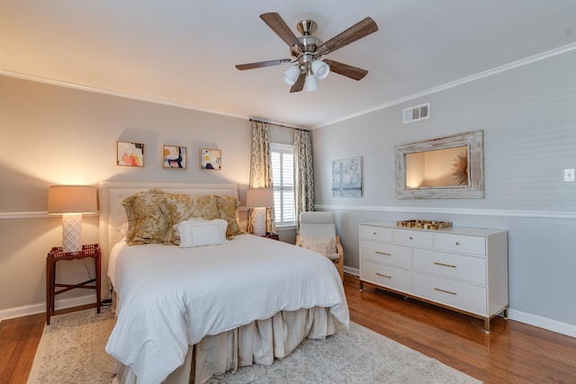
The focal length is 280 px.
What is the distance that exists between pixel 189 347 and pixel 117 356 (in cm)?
39

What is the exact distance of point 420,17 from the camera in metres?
2.10

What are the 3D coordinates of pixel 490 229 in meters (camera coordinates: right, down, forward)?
(2.10, 0.39, 2.94)

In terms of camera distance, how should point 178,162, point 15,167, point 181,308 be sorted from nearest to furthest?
point 181,308 → point 15,167 → point 178,162

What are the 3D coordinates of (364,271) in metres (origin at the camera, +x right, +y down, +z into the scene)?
(1.01, 1.04, 3.73)

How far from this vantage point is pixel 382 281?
3.53 meters

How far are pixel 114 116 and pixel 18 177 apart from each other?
1.17 m

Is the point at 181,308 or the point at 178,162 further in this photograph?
the point at 178,162

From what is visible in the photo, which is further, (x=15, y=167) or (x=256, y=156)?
(x=256, y=156)

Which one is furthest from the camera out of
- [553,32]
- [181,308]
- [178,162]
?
[178,162]

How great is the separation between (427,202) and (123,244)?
11.7 feet

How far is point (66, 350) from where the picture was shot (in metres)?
2.33

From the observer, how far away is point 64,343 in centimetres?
242

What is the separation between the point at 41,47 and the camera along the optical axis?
247 centimetres

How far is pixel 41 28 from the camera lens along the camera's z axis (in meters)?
2.19

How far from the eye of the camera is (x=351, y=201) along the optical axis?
4.58 m

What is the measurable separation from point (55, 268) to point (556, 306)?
5018 millimetres

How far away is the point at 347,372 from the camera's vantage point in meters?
2.00

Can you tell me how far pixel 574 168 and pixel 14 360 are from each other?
4.88 m

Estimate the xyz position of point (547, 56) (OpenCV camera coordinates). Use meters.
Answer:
(2.41, -1.26, 2.64)

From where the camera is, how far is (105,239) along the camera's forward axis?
329 centimetres

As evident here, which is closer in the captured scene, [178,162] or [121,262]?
[121,262]

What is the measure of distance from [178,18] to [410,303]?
3618 millimetres
